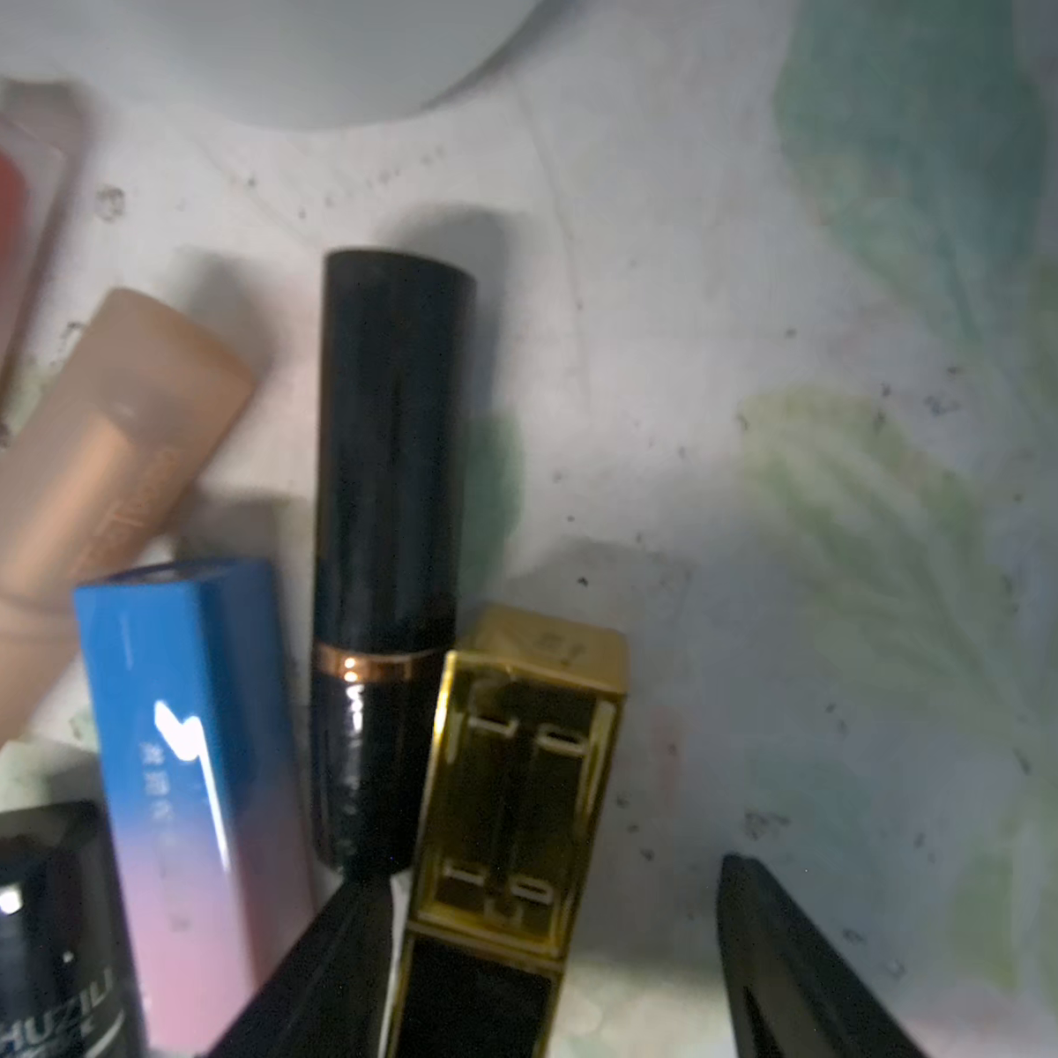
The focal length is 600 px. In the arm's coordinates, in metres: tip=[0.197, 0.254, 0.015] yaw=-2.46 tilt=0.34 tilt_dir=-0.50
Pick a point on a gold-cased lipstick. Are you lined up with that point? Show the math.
Gold-cased lipstick: at (517, 733)
Where the gripper would land: (544, 888)
Error right in the picture ≈ -0.002 m
Error up in the picture ≈ 0.030 m
Picture right, in the arm's axes = (cos(yaw), sin(yaw)) = (cos(-2.46), sin(-2.46)) = (-0.777, -0.630)
Picture up, in the arm's axes = (-sin(yaw), cos(yaw)) = (0.630, -0.777)
Move = error right · picture right + error up · picture up = -0.002 · (-0.777, -0.630) + 0.030 · (0.630, -0.777) = (0.020, -0.022) m
Target = tip + move = (0.197, 0.254) + (0.020, -0.022) = (0.217, 0.232) m
Length of the move = √(0.020² + (-0.022)²) = 0.030 m
Lined up (within 0.02 m)? 0.030 ≥ 0.02, so no
